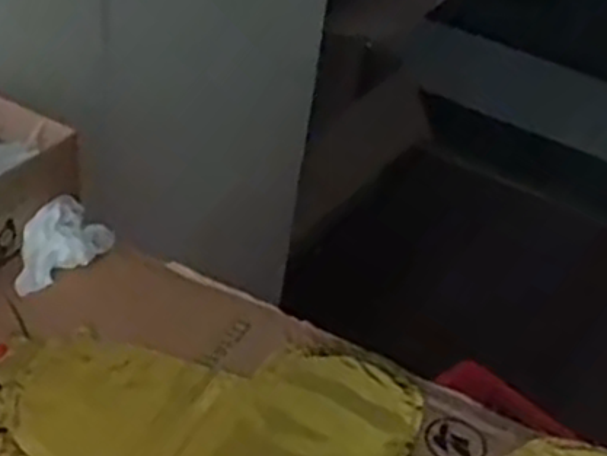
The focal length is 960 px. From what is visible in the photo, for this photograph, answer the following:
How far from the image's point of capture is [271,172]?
50.80 inches

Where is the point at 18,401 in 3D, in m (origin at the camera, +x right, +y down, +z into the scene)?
(-0.172, 0.105, 0.570)

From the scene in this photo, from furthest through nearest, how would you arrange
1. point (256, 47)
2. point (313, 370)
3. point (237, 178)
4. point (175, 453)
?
point (237, 178) → point (256, 47) → point (313, 370) → point (175, 453)

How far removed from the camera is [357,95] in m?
1.283

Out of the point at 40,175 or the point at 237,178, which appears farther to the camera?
the point at 237,178

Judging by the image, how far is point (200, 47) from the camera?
1.127 meters

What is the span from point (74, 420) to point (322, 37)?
736mm

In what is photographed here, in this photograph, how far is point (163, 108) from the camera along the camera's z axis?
122.1 centimetres

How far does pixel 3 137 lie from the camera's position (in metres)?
0.719

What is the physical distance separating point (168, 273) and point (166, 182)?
62.3 centimetres

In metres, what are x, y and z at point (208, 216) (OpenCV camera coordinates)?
(-0.131, -0.016, 1.328)

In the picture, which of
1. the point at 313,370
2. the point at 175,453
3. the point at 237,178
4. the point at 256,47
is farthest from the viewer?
the point at 237,178

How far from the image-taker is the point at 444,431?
1.984ft

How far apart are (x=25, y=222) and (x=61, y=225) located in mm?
26

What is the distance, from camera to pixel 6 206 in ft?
2.146

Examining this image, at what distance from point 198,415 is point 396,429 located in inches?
5.06

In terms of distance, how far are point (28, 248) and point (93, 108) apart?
60.8 centimetres

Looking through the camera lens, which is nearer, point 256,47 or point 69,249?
point 69,249

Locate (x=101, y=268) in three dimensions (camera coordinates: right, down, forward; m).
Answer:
(-0.146, 0.029, 0.687)

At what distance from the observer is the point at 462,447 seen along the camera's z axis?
0.596m

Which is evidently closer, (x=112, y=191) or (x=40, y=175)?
(x=40, y=175)

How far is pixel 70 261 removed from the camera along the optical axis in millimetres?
669

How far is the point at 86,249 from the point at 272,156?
621 mm
